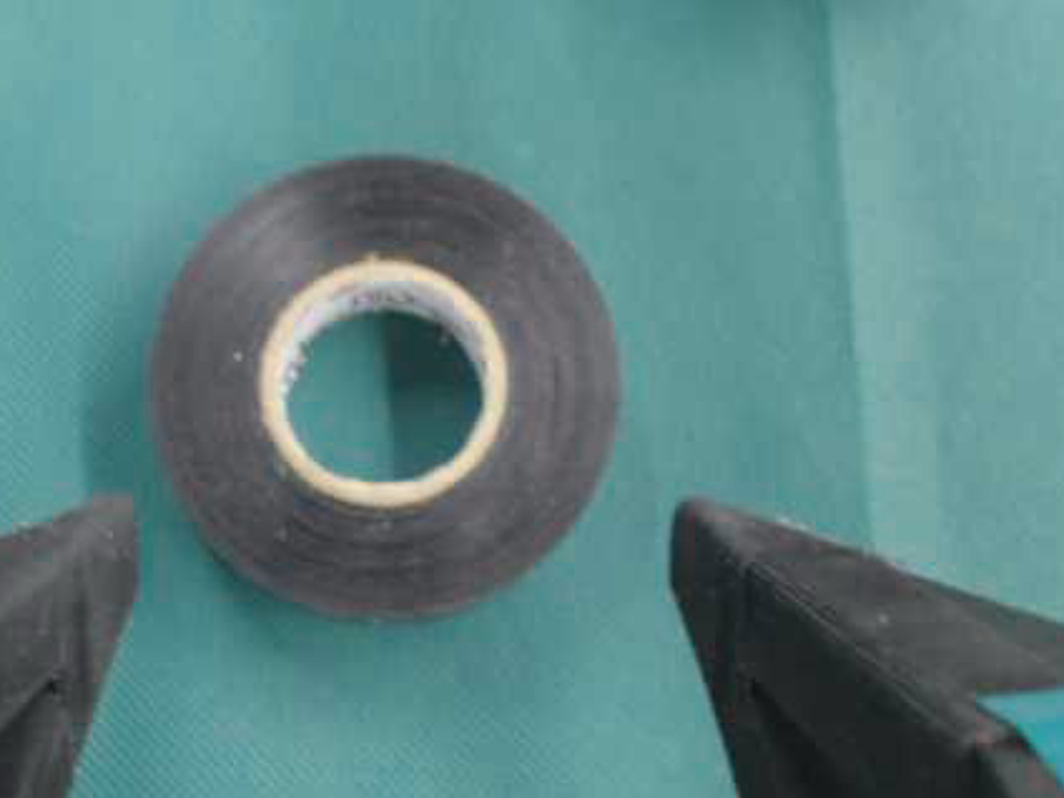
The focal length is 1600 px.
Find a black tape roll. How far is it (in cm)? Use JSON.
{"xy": [355, 237], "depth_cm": 24.0}
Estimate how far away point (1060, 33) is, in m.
0.261
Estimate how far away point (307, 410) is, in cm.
25.3
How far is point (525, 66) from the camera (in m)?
0.262
